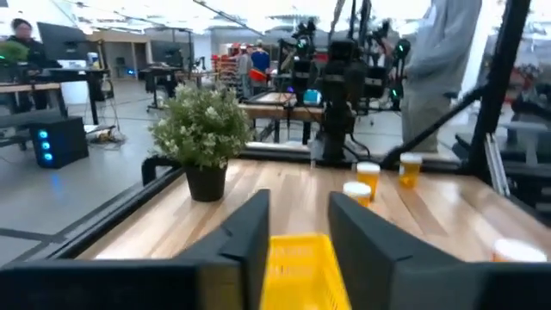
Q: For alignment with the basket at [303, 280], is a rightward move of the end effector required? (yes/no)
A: yes
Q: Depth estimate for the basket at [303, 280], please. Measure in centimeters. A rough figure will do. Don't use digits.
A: thirty-five centimetres
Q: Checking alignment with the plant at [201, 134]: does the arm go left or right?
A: left
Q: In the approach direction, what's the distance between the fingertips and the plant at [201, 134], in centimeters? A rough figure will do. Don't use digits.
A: thirty-seven centimetres
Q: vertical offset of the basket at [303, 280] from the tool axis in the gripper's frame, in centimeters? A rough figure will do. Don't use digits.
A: down by twenty-one centimetres
